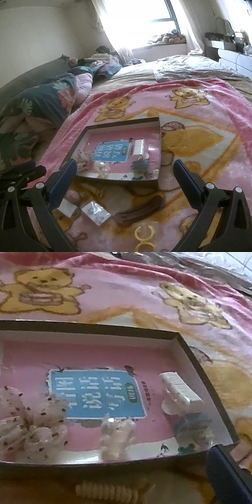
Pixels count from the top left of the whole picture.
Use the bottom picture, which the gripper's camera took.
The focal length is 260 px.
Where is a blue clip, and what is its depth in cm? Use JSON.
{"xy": [194, 430], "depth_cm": 30.6}
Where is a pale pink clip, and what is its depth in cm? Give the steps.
Location: (118, 436)
Edge pixels: (100, 439), (133, 440)
Span in the image = √((133 - 100)² + (440 - 439)²) = 33 px
True span ≈ 3.4 cm
Depth = focal length · true span / span in the image = 260 · 3.4 / 33 = 26.8 cm
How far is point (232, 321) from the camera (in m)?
0.609
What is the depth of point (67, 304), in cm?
48.9
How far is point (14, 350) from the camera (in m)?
0.368
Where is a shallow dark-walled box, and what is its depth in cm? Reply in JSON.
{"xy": [89, 330], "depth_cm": 39.9}
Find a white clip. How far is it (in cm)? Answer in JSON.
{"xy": [179, 390], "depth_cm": 32.2}
